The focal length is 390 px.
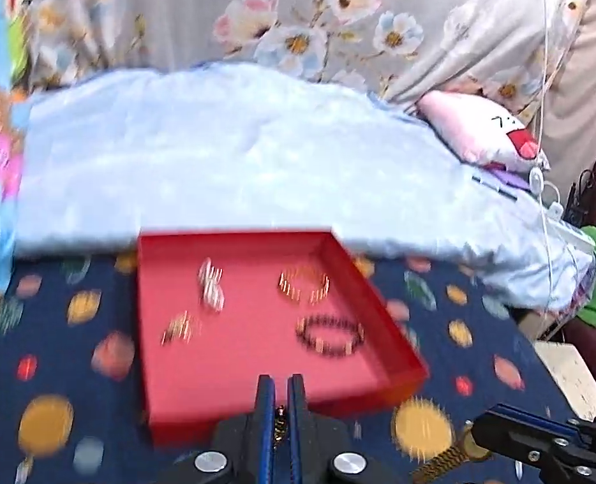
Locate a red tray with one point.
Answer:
(255,374)

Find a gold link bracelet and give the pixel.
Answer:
(437, 466)

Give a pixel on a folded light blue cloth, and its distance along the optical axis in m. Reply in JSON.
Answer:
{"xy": [230, 169], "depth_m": 0.619}

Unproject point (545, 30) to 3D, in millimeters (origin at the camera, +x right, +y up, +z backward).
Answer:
(839, 742, -999)

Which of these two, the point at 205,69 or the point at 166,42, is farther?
the point at 205,69

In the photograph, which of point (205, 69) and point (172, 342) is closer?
point (172, 342)

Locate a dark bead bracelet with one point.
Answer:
[330,337]

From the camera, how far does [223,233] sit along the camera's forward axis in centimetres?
45.0

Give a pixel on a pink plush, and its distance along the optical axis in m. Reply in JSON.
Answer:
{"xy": [485, 131], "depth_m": 1.048}

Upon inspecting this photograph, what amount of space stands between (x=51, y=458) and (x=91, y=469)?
0.117 ft

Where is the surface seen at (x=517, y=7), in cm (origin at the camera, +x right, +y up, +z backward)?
(73.3, 80.6, -99.2)

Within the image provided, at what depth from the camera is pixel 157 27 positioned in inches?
37.73

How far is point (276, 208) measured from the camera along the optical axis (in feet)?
1.789

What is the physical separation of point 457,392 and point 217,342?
257 millimetres

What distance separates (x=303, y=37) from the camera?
108.4 cm

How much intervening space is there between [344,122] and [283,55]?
1.010 feet

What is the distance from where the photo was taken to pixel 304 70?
46.08 inches

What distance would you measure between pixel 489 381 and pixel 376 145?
26.82 inches

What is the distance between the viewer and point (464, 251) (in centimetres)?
60.6

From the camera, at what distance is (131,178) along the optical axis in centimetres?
53.0

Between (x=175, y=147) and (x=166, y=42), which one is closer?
(x=175, y=147)

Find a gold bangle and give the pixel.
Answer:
(303, 284)

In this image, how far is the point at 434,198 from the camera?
73.7cm
